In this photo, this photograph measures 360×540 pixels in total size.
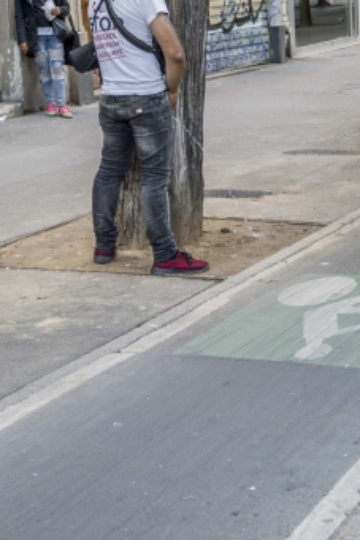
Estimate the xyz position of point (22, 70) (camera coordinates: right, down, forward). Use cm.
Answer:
(-186, -236, 1548)

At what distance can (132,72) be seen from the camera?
731 centimetres

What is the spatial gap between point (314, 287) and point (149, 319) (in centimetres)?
102

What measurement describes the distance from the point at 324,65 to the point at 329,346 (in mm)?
15499

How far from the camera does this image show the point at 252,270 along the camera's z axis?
24.8ft

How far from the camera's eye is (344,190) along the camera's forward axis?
996 centimetres

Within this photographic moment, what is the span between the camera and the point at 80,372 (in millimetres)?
5815

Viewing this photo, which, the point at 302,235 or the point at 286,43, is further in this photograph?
the point at 286,43

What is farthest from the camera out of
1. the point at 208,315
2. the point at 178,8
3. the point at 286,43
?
the point at 286,43

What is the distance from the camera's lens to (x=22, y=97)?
1559cm

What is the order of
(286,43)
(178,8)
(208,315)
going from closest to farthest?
(208,315)
(178,8)
(286,43)

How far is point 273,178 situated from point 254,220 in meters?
1.70

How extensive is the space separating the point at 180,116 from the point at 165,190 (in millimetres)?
746

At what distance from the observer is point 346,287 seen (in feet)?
23.3

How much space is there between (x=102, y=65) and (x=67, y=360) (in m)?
2.11

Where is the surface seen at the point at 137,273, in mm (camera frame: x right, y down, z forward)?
(-248, 18, 7655)

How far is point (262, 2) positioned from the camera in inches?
856

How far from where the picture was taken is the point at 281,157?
11.6 metres

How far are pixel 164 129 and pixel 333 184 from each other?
121 inches

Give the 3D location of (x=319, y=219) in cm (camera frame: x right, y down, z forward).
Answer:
(95, -34, 895)

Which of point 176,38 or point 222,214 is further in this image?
point 222,214

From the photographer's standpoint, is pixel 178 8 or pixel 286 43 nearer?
pixel 178 8

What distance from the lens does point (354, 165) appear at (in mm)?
11075
